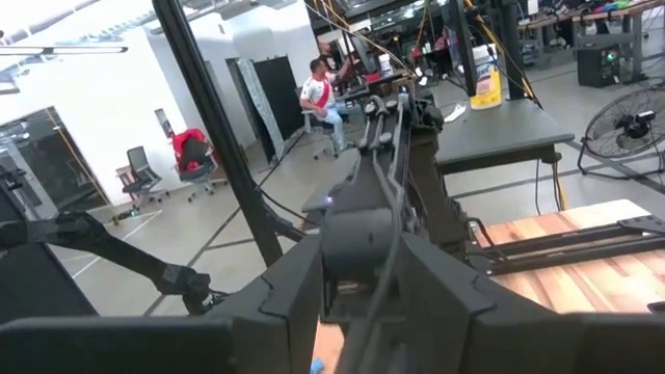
- Tell me the distance between the camera and pixel (189, 217). Answer in centimetres. Return JSON.
- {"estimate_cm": 465}
- the depth at pixel (48, 158) in centimetres? Return JSON.
- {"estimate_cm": 474}
- So how far away from us is pixel (180, 251) in this picture in centimetres? Return JSON.
- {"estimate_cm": 362}
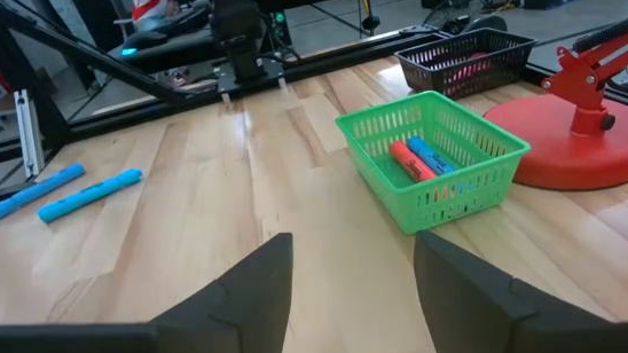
- Tell me the distance between the camera and pixel (16, 41). Answer in centimetres. Return JSON.
- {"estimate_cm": 60}
- the depth at pixel (488, 189) in centimetres? Return JSON.
- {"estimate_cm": 29}
- So how far away from us is pixel (536, 100) in this picture in centimetres? Return JSON.
- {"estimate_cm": 39}
